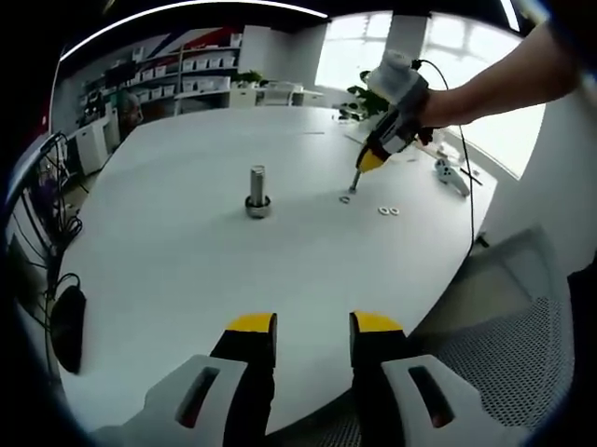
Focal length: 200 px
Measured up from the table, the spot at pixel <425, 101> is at 0.20 m.
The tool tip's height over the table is 0.06 m.
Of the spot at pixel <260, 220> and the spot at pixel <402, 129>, the spot at pixel <402, 129> is higher.
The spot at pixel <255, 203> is 0.02 m above the table.
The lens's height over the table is 0.18 m.
